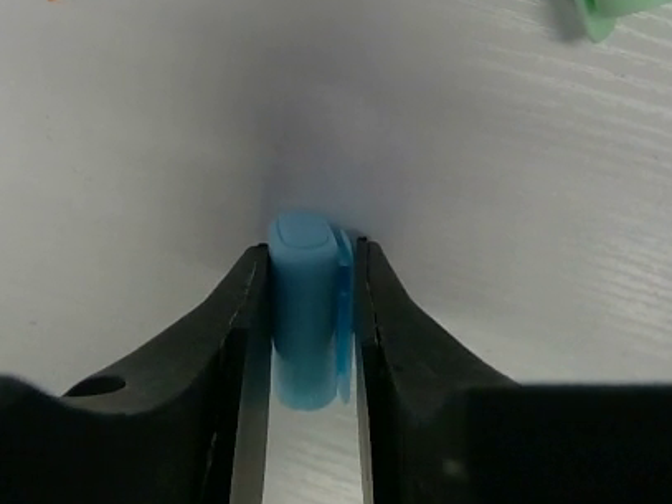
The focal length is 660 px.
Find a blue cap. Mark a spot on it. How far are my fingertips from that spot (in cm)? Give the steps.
Where the fingertips would meet: at (317, 259), depth ≈ 14.9 cm
Blue cap: at (302, 328), depth ≈ 13.7 cm
Ahead = object depth - fingertip depth = 13.7 - 14.9 = -1.2 cm
Right of the fingertips ≈ -0.3 cm
Down from the fingertips ≈ 1.3 cm
Total distance = √(ahead² + right² + down²) = √((-1.2)² + (-0.3)² + 1.3²) = 1.8 cm
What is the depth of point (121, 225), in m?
0.158
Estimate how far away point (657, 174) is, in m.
0.133
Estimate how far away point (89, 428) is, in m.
0.043
